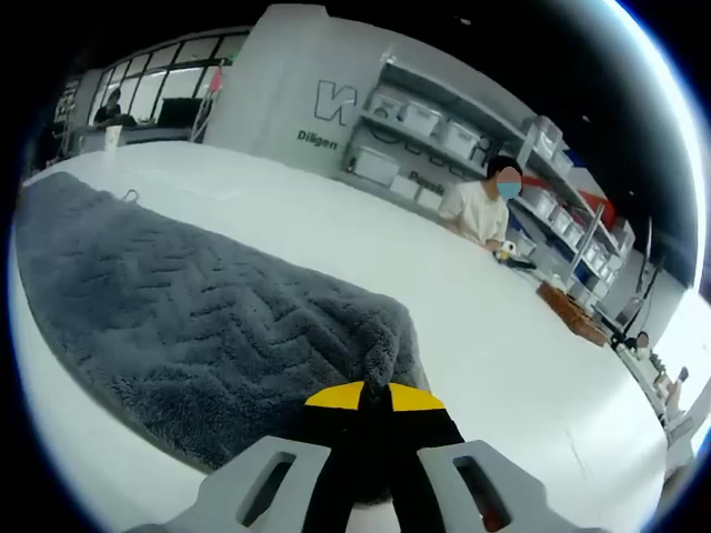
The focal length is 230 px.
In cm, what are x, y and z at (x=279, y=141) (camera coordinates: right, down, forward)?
(-97.5, -148.1, 213.9)

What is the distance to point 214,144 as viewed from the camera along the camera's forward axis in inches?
76.84

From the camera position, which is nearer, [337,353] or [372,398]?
[372,398]

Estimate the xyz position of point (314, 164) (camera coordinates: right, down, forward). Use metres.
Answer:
(-0.579, -1.213, 2.305)

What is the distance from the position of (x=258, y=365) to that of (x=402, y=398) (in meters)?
0.074

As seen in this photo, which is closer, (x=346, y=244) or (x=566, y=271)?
(x=346, y=244)

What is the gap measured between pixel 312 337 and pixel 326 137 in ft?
8.454

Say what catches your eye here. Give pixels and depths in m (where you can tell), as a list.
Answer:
- table (500, 333): 0.274 m
- towel (189, 322)

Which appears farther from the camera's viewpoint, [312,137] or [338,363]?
[312,137]

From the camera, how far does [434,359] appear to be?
180 mm

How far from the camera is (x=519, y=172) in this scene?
3.760 feet

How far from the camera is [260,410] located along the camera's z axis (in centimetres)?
8.8

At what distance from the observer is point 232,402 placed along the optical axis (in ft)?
0.275

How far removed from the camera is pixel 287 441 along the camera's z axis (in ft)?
0.205

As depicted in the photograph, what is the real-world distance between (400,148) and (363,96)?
2.380 feet

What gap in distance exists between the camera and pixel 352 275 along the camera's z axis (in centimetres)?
24.7

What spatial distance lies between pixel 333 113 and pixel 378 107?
2.157 ft

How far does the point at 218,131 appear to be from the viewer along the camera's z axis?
6.156ft
